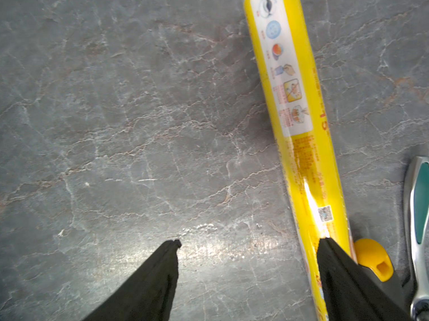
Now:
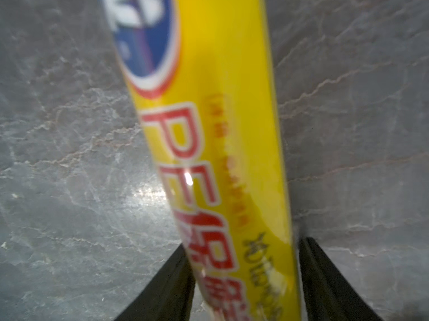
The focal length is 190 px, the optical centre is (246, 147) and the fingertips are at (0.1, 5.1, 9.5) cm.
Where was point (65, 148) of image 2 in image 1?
[135, 143]
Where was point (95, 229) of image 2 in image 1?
[144, 202]
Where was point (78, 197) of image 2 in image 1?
[136, 177]
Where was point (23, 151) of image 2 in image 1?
[105, 148]
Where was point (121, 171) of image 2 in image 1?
[170, 153]
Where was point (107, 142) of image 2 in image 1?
[163, 135]
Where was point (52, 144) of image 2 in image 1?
[127, 141]
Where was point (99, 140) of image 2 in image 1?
[159, 135]
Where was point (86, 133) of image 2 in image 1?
[151, 131]
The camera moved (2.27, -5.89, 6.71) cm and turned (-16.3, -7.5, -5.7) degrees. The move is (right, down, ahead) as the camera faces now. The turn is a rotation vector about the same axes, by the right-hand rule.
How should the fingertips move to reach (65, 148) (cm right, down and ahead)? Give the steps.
Same point in image 1: (135, 143)
Lens distortion: small
Without the rotation = (135, 143) rotated by (16.3, 7.5, 5.7) degrees = (165, 79)
Parallax in x = 165 − 65 = 100 px
Pixels from centre = 165 − 246 = -81 px
Depth = (focal length × move right − pixels from centre × move ahead) ÷ parallax = (190 × 2.27 − (-81) × 6.71) ÷ 100 = (431.3 − (-543.51)) ÷ 100 = 974.81 ÷ 100 = 9.7 cm
Right of the camera = (x − centre x) × depth ÷ focal length = (65 − 246) × 9.7 ÷ 190 = -9.2 cm
Down from the camera = (y − centre y) × depth ÷ focal length = (148 − 147) × 9.7 ÷ 190 = 0.1 cm
From the fingertips = (right, down, depth) − fingertips = (-9.2, 0.1, 9.7) − (0.1, 5.1, 9.5) = (-9.3, -5.0, 0.2) cm
If I closed now, would that point be between the fingertips? no
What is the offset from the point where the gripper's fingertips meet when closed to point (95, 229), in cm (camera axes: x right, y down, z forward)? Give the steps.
Same point in image 1: (144, 202)
Lens distortion: small
Without the rotation = (144, 202) rotated by (16.3, 7.5, 5.7) degrees = (175, 137)
Parallax in y = 137 − 229 = -92 px
Pixels from centre = 137 − 147 = -10 px
Depth = (focal length × move down − pixels from centre × move ahead) ÷ parallax = (190 × (-5.89) − (-10) × 6.71) ÷ (-92) = (-1119.1 − (-67.1)) ÷ (-92) = -1052 ÷ (-92) = 11.4 cm
Right of the camera ≈ -9.0 cm
Down from the camera ≈ 4.6 cm
From the fingertips = (right, down, depth) − fingertips = (-9.0, 4.6, 11.4) − (0.1, 5.1, 9.5) = (-9.1, -0.5, 1.9) cm
If I closed now, would that point be between the fingertips? no
